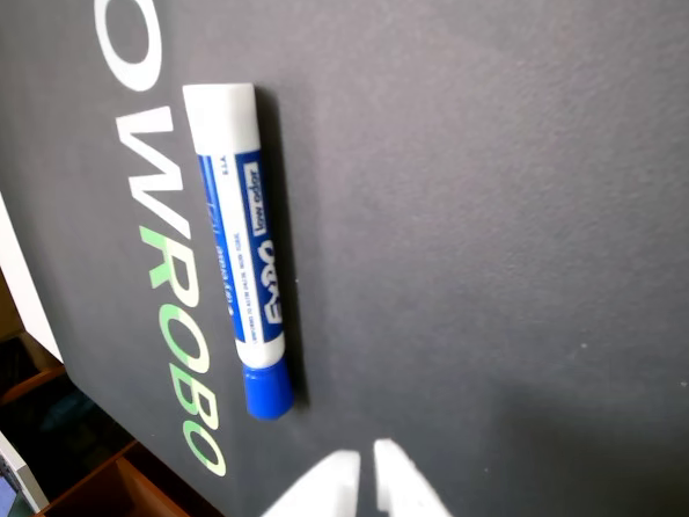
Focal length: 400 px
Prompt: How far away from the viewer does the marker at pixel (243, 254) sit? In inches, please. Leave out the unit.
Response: 5.6

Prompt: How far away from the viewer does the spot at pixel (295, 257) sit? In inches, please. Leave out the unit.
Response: 6.2

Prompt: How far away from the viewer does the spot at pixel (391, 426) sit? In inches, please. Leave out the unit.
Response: 6.4

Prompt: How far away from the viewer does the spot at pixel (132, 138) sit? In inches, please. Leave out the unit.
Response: 7.9

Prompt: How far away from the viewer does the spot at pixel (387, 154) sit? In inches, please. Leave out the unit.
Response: 4.7

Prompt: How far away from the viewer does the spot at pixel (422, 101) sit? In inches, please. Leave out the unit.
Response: 4.3

